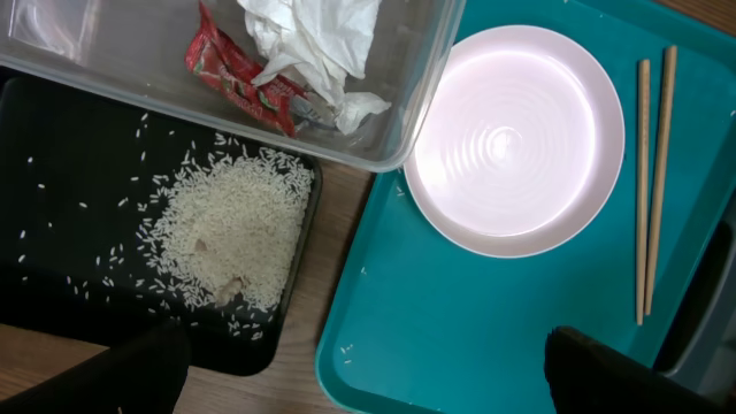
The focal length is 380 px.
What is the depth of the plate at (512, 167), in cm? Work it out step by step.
True span: about 18.9 cm
Opposite edges: (478, 252), (565, 37)
Apparent span = sqrt((565 - 478)^2 + (252 - 37)^2) = 232 px
Distance = focal length * true span / apparent span = 380 * 18.9 / 232 = 31.0 cm
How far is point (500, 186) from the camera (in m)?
0.325
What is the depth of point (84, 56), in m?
0.284
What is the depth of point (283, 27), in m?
0.248
